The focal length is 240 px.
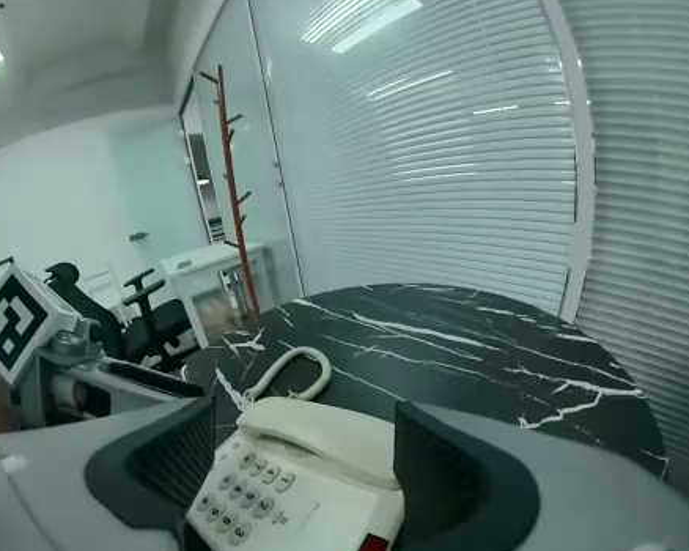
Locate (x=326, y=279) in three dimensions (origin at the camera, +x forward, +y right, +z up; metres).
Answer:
(1.089, -0.083, -0.018)

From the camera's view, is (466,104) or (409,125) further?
(409,125)

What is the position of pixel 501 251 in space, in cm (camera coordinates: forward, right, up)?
(55.4, 39.2, 6.3)

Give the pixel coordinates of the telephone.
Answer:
[298, 515]

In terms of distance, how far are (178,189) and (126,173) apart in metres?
0.649

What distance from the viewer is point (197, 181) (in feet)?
8.098

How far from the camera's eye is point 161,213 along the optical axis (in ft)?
7.409

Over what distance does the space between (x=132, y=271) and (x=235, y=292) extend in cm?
132.2

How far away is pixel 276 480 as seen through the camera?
6.27 inches

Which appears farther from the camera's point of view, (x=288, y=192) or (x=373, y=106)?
(x=288, y=192)

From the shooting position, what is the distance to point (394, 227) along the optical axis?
2.485 feet

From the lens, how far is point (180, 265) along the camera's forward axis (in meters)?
1.229

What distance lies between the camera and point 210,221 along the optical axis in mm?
2676

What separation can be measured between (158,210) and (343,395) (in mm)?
3041

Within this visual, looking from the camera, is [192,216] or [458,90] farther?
[192,216]

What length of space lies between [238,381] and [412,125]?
749 mm

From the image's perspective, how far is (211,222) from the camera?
8.838 ft

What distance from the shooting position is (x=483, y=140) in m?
0.502
